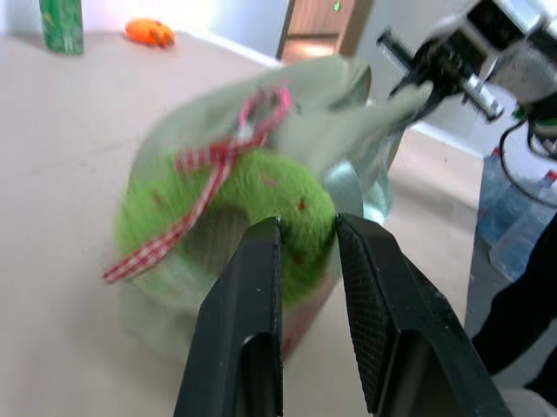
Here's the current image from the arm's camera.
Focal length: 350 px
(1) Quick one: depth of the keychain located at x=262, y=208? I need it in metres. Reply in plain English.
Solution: The z-distance from the camera to the keychain located at x=262, y=208 is 0.100 m.
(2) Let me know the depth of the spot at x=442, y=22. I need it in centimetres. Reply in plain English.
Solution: Relative to the camera, the spot at x=442, y=22 sits at a depth of 26.3 cm.
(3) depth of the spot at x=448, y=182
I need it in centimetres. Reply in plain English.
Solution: Seen from the camera, the spot at x=448, y=182 lies at a depth of 50.2 cm.
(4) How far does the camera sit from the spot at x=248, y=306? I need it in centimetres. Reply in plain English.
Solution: The spot at x=248, y=306 sits 6.2 cm from the camera.
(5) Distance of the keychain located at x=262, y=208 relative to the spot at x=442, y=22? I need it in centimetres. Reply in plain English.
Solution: The direct distance between the spot at x=442, y=22 and the keychain located at x=262, y=208 works out to 25.3 cm.
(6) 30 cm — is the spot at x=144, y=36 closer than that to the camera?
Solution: nope
